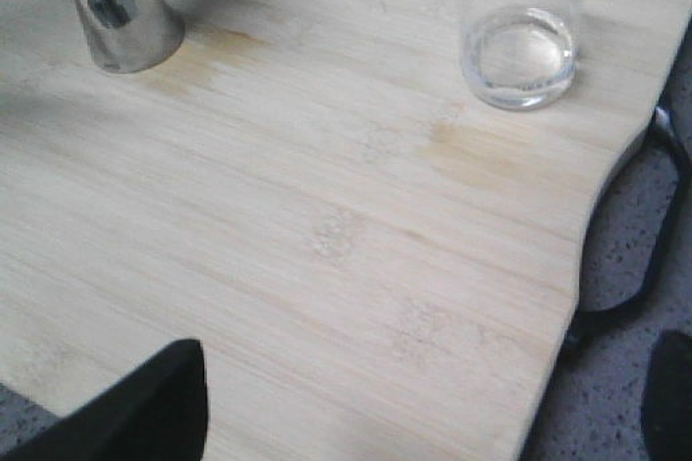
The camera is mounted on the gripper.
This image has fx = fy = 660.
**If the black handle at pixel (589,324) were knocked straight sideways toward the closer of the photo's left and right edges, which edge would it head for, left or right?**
right

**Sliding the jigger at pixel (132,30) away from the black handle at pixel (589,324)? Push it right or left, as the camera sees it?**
left

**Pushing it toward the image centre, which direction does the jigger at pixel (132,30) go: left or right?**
right

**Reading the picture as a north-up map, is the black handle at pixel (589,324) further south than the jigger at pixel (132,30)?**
yes

